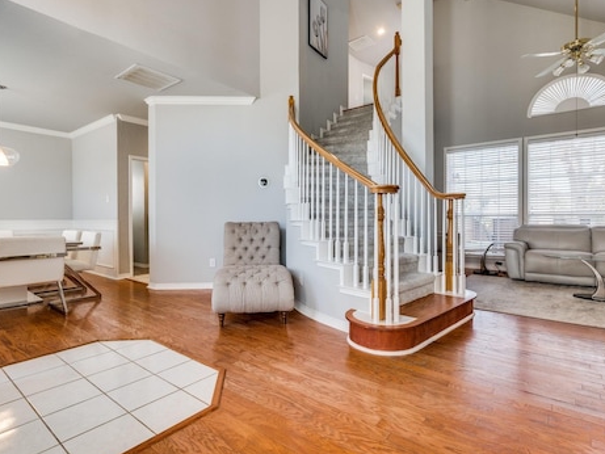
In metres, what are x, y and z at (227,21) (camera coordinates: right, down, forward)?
(-0.95, -2.57, 4.08)

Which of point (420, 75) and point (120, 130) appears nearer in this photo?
point (420, 75)

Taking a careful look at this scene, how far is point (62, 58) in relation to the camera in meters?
3.23

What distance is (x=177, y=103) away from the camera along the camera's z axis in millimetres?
4496

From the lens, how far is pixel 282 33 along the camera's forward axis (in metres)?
4.49

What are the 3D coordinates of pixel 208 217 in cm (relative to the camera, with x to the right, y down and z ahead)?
(-133, -14, 461)

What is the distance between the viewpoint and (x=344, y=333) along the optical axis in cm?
292

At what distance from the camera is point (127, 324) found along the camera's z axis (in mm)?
3144

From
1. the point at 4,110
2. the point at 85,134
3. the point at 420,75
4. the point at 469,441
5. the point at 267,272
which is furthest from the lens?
the point at 85,134

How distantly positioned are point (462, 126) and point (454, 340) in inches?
194

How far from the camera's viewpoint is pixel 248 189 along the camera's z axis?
15.1ft

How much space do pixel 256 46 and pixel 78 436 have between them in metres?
4.56

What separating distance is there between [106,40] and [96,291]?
2913mm

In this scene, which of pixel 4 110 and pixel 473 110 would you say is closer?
pixel 4 110

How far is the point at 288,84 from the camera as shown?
446cm

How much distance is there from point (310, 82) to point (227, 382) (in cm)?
413

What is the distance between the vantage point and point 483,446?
1.54 meters

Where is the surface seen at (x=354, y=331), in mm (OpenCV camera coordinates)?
(399, 807, 2634)

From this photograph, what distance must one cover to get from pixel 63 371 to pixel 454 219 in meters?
3.61

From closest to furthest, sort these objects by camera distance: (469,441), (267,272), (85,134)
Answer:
(469,441)
(267,272)
(85,134)

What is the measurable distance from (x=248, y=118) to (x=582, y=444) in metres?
4.38

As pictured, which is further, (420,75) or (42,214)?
(42,214)

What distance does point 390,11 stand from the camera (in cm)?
658
